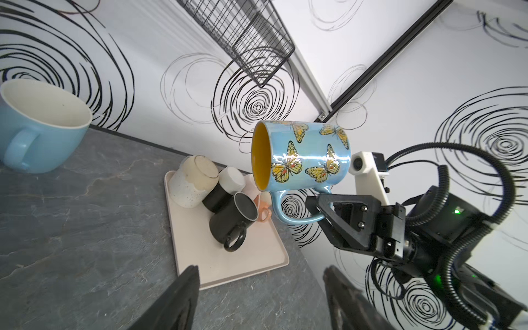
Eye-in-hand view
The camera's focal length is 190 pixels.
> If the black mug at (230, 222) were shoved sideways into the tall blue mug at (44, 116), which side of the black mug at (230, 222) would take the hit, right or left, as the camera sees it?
left
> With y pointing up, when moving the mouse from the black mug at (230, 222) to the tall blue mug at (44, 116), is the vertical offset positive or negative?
positive
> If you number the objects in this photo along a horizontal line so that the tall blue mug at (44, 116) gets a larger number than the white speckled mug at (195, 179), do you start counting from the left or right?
right
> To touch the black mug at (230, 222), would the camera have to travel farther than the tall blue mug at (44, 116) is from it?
yes
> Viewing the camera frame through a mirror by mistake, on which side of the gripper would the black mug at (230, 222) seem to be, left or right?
right
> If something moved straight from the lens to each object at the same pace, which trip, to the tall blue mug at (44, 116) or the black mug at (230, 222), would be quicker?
the tall blue mug
